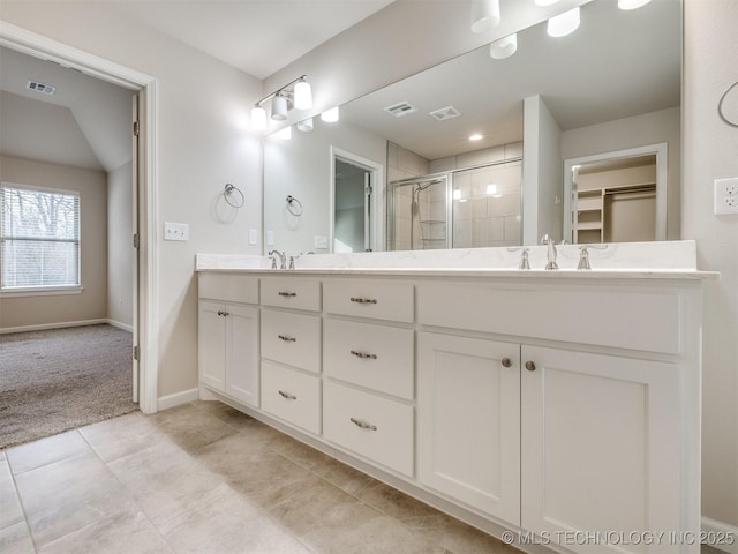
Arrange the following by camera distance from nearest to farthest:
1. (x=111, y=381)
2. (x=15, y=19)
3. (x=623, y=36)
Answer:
(x=623, y=36) < (x=15, y=19) < (x=111, y=381)

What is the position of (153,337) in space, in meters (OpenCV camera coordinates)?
(-1.35, 0.38, 2.18)

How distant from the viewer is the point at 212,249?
2.46 m

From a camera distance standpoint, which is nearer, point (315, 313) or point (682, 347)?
point (682, 347)

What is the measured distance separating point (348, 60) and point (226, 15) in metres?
0.74

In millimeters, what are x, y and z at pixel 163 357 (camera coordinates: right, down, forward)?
(-1326, 516, 2230)

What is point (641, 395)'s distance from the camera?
861 millimetres

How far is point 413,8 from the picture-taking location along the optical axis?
1834 millimetres

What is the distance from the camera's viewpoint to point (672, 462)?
82 cm

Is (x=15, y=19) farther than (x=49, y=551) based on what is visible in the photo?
Yes

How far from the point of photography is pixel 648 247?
125 centimetres

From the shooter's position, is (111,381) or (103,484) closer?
(103,484)

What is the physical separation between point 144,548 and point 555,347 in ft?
4.63

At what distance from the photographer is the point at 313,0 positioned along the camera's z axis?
192 cm

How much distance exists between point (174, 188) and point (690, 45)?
259cm

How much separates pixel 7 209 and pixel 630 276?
258 inches

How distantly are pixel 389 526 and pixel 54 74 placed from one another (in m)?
4.71

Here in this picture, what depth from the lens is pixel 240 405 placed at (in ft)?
6.93

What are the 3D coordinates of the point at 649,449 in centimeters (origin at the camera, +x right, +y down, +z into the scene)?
(69, 42, 85)

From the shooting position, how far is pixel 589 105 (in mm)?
1402

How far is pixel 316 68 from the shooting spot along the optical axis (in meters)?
2.33

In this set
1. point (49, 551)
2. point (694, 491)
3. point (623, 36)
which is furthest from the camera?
point (623, 36)

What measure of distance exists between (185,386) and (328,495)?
4.72ft
